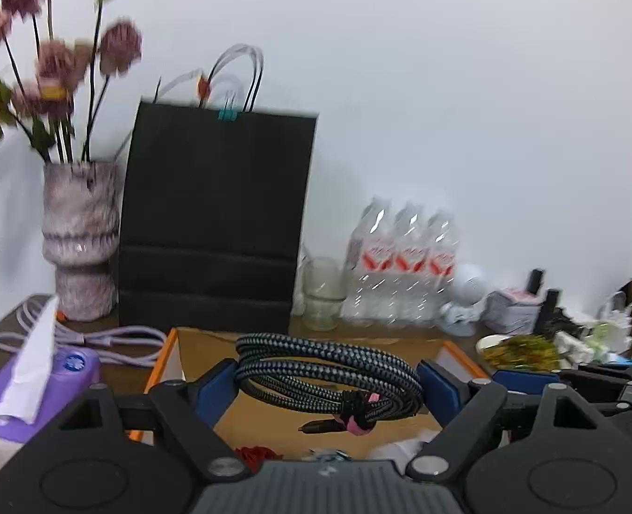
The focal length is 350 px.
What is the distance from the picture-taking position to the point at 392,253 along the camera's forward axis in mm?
583

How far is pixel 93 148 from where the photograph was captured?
49.2 cm

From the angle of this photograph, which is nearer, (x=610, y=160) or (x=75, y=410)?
(x=75, y=410)

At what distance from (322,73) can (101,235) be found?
17.03 inches

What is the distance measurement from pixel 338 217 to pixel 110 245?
0.381 metres

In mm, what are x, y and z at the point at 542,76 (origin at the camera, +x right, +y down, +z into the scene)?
(504, -421, 589)

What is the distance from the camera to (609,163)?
2.214 ft

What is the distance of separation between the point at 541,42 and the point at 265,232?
0.751 metres

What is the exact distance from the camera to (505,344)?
502 mm

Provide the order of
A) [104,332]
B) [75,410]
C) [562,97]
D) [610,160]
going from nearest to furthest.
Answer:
[75,410] → [104,332] → [562,97] → [610,160]

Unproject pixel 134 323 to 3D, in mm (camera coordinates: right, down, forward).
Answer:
(-263, 92, 449)

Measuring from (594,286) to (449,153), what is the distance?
638 millimetres

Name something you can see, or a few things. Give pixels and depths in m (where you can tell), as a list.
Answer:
- coiled braided cable [326, 377]
- cardboard box [425, 344]: 0.416 m

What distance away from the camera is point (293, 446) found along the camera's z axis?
0.285 m

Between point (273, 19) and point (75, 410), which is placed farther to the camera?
point (273, 19)

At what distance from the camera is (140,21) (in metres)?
0.446

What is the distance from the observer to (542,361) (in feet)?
1.388

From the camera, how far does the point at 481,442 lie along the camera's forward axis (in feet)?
0.217
